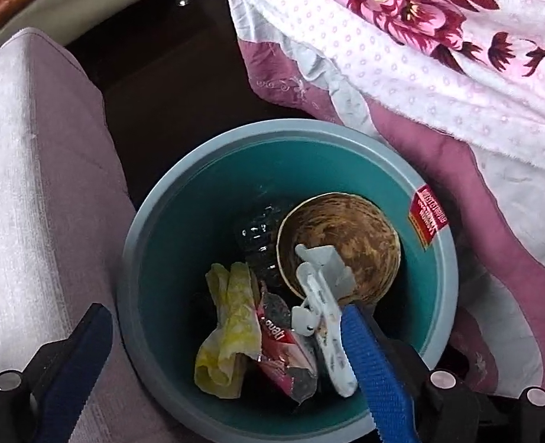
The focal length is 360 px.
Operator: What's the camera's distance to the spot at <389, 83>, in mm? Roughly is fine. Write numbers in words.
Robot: two hundred twenty-six millimetres
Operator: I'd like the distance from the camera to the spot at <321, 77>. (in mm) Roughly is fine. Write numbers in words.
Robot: four hundred thirty-seven millimetres
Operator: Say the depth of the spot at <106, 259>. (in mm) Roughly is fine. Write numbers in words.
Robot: two hundred fifty-eight millimetres
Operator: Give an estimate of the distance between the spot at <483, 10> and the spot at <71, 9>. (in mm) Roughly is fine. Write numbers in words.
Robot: one thousand eighty-four millimetres
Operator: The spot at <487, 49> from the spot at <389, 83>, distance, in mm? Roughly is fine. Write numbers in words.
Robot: eighty millimetres
